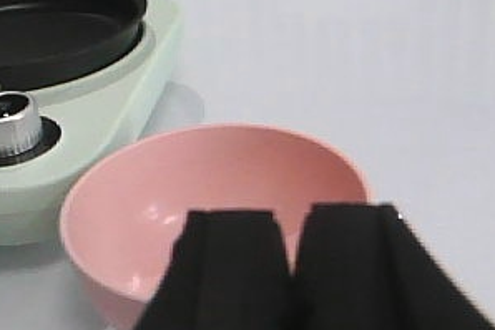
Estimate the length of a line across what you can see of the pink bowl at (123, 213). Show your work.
Actual span ≈ 12.9 cm
Opposite edges: (75, 263), (329, 147)
Span in the image = √((329 − 75)² + (263 − 147)²) = 279 px
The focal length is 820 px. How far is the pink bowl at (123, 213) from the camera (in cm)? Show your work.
Distance = focal length × actual span / span in the image = 820 × 12.9 / 279 = 37.9 cm
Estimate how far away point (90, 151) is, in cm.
39.3
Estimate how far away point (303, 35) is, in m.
0.665
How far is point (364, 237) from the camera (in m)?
0.104
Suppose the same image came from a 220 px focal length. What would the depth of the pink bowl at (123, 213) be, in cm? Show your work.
Distance = focal length × actual span / span in the image = 220 × 12.9 / 279 = 10.2 cm
